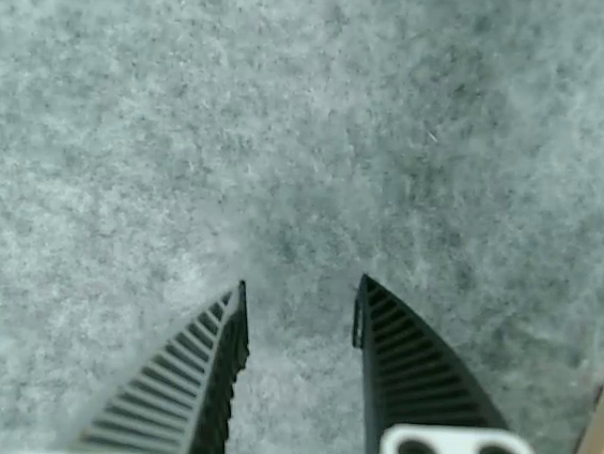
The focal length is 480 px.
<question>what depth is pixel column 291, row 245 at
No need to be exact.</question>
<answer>Roughly 14 centimeters from the viewpoint.</answer>
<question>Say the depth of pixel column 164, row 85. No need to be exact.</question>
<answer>About 13 centimeters.</answer>
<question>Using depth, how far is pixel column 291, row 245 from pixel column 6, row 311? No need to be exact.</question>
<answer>About 8 centimeters.</answer>
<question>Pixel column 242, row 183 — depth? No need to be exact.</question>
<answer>Maybe 14 centimeters.</answer>
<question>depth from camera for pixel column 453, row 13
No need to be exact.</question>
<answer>About 14 centimeters from the camera.</answer>
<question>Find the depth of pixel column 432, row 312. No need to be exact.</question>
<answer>Approximately 14 centimeters.</answer>
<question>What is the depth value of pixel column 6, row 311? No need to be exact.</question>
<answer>Somewhere near 13 centimeters.</answer>
